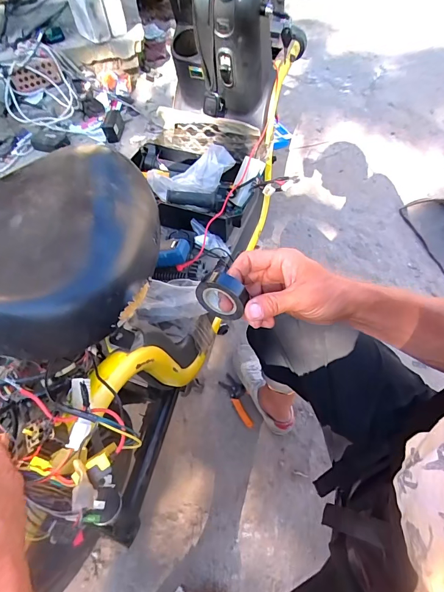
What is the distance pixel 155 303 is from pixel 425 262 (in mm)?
975

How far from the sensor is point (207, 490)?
847mm

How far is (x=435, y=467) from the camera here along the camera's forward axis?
294mm

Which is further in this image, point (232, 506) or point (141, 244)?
point (232, 506)

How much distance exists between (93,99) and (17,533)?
5.879 ft

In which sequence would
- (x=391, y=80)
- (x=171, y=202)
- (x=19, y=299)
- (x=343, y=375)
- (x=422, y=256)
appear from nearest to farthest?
(x=19, y=299)
(x=343, y=375)
(x=171, y=202)
(x=422, y=256)
(x=391, y=80)

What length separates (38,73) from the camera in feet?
5.014

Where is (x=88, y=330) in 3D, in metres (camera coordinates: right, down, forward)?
(-0.136, 0.035, 0.354)

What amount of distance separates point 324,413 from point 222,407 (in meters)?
0.435

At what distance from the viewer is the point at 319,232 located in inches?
50.44

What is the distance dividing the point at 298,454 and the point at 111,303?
2.377 ft

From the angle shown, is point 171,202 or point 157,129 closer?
point 171,202

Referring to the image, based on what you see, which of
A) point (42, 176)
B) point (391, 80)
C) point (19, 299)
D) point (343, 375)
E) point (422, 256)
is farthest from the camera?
point (391, 80)

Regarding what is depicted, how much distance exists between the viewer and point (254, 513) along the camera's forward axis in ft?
2.665

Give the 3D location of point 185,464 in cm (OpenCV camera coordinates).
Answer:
(-9.3, 42.6, 87.8)

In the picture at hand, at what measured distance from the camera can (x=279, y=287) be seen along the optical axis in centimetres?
40.0

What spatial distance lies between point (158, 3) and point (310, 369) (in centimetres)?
241.3

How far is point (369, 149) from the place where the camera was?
147.1 centimetres

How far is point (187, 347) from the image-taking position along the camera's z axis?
695 millimetres

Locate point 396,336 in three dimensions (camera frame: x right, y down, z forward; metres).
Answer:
(0.203, 0.047, 0.406)

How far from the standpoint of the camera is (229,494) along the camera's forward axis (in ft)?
2.761

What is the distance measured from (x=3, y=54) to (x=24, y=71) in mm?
163

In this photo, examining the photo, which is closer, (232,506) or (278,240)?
(232,506)
